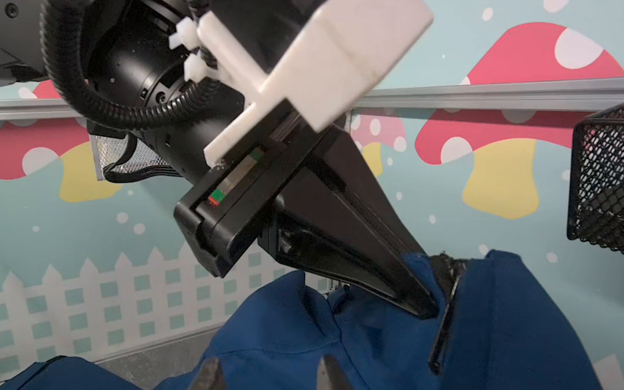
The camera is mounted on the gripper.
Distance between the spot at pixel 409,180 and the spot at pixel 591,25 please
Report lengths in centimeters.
32 cm.
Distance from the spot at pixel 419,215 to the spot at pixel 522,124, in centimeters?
22 cm.
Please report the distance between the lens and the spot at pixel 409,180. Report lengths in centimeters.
66 cm.
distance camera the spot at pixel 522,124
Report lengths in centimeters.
48 cm.
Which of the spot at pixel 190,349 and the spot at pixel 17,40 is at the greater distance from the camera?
The spot at pixel 190,349.
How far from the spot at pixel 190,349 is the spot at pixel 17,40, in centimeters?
57 cm.
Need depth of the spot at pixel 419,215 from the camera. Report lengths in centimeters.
65 cm.
